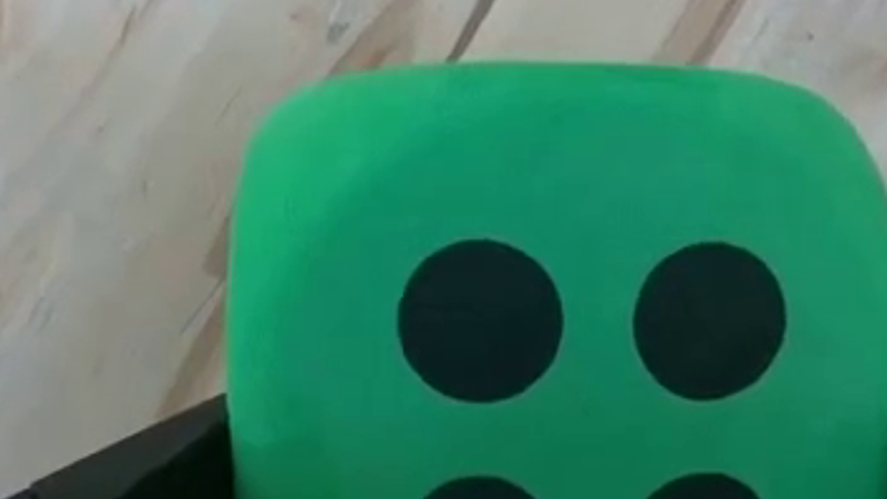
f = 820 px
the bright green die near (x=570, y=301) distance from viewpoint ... 84 millimetres
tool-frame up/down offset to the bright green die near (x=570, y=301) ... up: 24 millimetres
